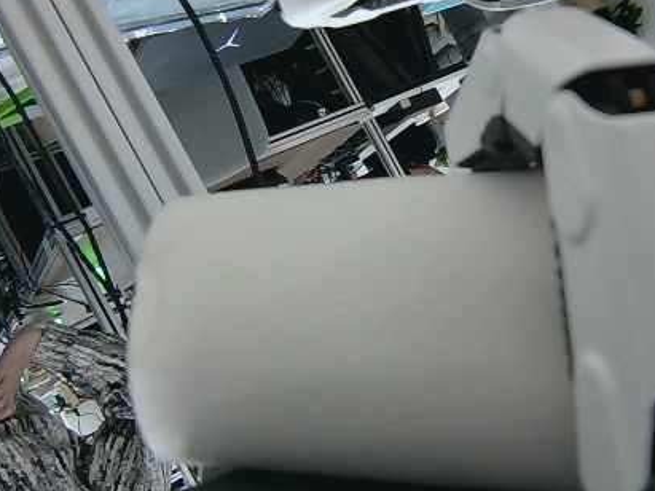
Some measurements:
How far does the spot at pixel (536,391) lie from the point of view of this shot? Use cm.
around 10.3 centimeters
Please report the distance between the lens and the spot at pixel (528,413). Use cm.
around 10.3 centimeters
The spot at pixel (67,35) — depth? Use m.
around 0.478 meters
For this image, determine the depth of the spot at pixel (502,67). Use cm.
around 11.1 centimeters
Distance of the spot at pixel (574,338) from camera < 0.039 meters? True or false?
false
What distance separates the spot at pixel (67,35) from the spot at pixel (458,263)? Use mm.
around 433 millimeters
